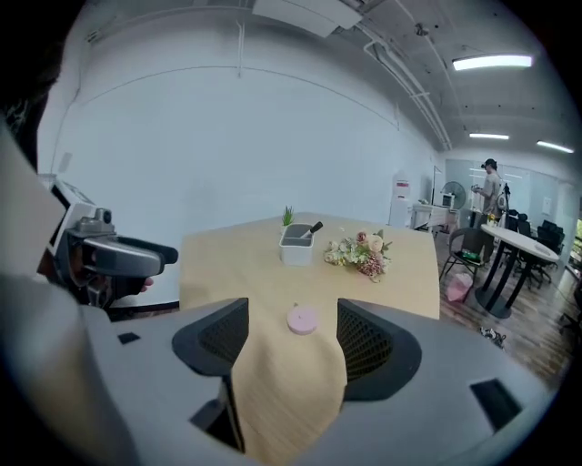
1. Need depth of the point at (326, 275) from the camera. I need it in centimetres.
32.8 centimetres
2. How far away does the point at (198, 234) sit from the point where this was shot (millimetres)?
708 millimetres
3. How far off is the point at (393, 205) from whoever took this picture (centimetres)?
205.4 centimetres
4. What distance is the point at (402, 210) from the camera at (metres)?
1.948 metres
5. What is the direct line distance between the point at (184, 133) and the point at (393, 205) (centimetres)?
293.5 centimetres
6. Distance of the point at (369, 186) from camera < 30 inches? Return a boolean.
false
